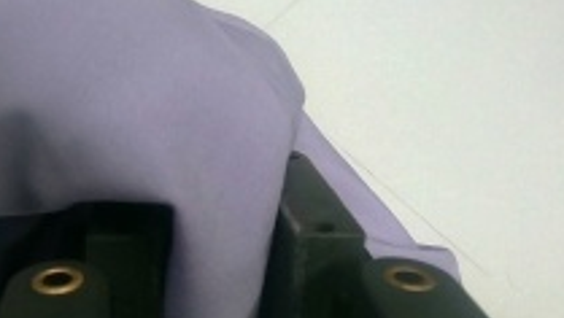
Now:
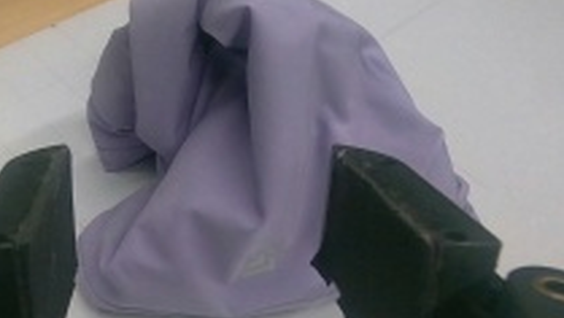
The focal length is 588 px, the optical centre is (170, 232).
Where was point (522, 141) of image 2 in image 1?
[526, 169]
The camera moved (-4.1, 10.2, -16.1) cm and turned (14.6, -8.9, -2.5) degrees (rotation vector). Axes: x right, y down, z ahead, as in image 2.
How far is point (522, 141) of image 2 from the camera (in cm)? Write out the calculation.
In image 1: (526, 169)
Lens distortion: small
Without the rotation = (526, 169) rotated by (-14.6, 8.9, 2.5) degrees = (669, 341)
Parallax in y = 341 - 141 = 200 px
Pixels from centre = 341 - 232 = 109 px
Depth = (focal length × move down - pixels from centre × move ahead) / parallax = (588 × 10.2 - 109 × (-16.1)) / 200 = (5997.6 - (-1754.9)) / 200 = 7752.5 / 200 = 38.8 cm
